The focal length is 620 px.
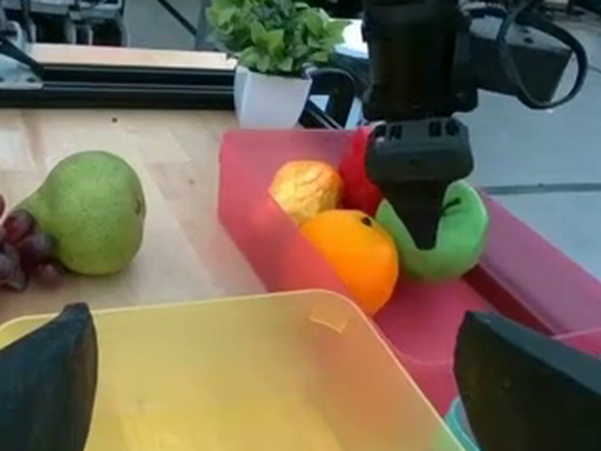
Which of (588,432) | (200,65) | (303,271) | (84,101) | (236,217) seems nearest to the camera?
(588,432)

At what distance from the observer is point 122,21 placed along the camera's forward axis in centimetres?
217.9

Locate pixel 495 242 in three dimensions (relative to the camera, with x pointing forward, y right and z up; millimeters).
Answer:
(485, 143, -13)

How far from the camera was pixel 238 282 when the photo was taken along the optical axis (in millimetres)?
431

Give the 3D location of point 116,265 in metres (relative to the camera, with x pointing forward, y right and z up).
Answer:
(0.382, -0.118, -0.026)

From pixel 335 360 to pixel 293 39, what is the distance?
33.3cm

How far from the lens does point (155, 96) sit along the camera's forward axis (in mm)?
632

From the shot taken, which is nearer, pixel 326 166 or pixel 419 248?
pixel 419 248

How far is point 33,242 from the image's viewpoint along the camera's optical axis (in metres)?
0.35

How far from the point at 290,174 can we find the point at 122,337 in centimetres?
22.3

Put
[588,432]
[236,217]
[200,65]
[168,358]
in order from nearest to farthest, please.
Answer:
[588,432] < [168,358] < [236,217] < [200,65]

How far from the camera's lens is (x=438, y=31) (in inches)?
14.31

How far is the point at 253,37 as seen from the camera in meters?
0.56

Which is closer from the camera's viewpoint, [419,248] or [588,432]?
[588,432]

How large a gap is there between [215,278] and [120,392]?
13.6cm

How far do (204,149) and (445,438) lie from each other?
0.39 meters

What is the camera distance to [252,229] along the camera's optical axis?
442mm

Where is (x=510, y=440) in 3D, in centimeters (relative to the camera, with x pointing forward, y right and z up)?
(9.2, 2.9, -3.1)

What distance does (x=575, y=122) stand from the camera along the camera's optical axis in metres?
3.69

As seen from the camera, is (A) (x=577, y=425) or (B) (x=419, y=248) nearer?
(A) (x=577, y=425)

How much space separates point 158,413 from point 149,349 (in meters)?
0.04

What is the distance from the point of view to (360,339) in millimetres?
327

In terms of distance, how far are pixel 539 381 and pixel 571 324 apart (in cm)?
37.7
